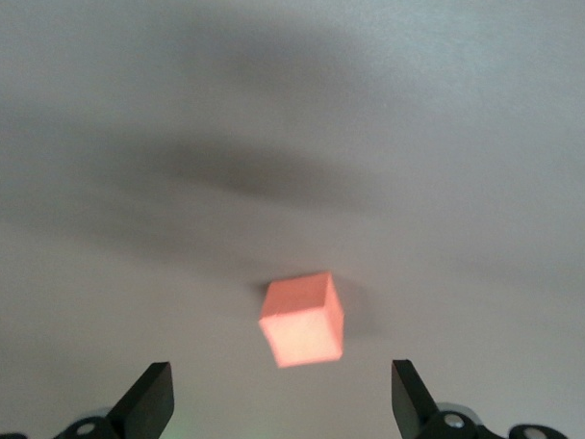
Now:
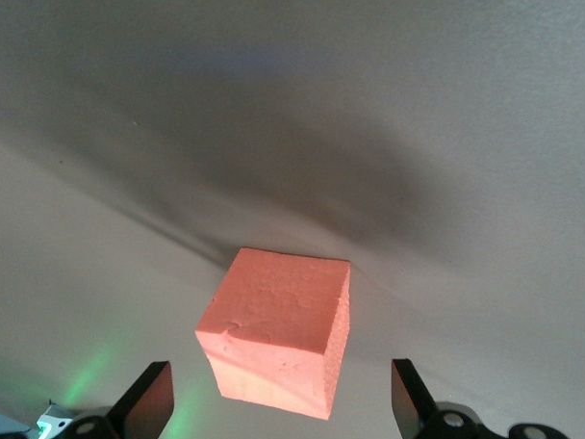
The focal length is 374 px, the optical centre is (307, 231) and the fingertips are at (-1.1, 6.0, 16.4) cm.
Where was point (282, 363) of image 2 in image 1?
[306, 321]
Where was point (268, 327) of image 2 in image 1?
[295, 305]
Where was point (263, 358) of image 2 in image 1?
[296, 324]
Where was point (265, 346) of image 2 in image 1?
[295, 315]
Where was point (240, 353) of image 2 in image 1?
[284, 325]
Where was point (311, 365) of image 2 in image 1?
[320, 318]
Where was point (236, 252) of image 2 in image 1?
[268, 286]
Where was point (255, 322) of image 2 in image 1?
[288, 306]
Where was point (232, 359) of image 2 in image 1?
[282, 331]
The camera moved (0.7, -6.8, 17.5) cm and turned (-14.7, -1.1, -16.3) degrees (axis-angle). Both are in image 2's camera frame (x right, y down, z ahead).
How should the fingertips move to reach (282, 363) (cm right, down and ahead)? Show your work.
Match in image 1: (306, 321)
Lens distortion: small
Without the rotation = (306, 321) rotated by (14.7, 1.1, 16.3) degrees = (302, 222)
Disparity in y = 222 − 363 = -141 px
Pixels from centre = 222 − 231 = -9 px
Depth = (focal length × move down − pixels from centre × move ahead) ÷ disparity = (374 × (-6.8) − (-9) × 17.5) ÷ (-141) = (-2543.2 − (-157.5)) ÷ (-141) = -2385.7 ÷ (-141) = 16.9 cm
Right of the camera = (x − centre x) × depth ÷ focal length = (282 − 307) × 16.9 ÷ 374 = -1.1 cm
Down from the camera = (y − centre y) × depth ÷ focal length = (363 − 231) × 16.9 ÷ 374 = 6.0 cm
Offset = (right, down, depth) − fingertips = (-1.1, 6.0, 16.9) − (-1.1, 6.0, 16.4) = (0.0, 0.0, 0.5) cm
Between the fingers? maybe
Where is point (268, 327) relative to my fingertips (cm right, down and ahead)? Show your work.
Match in image 1: (295, 305)
Lens distortion: small
Without the rotation = (295, 305) rotated by (14.7, 1.1, 16.3) degrees = (296, 204)
Disparity in y = 204 − 327 = -123 px
Pixels from centre = 204 − 231 = -27 px
Depth = (focal length × move down − pixels from centre × move ahead) ÷ disparity = (374 × (-6.8) − (-27) × 17.5) ÷ (-123) = (-2543.2 − (-472.5)) ÷ (-123) = -2070.7 ÷ (-123) = 16.8 cm
Right of the camera = (x − centre x) × depth ÷ focal length = (268 − 307) × 16.8 ÷ 374 = -1.8 cm
Down from the camera = (y − centre y) × depth ÷ focal length = (327 − 231) × 16.8 ÷ 374 = 4.3 cm
Offset = (right, down, depth) − fingertips = (-1.8, 4.3, 16.8) − (-1.1, 6.0, 16.4) = (-0.7, -1.7, 0.4) cm
Between the fingers? maybe
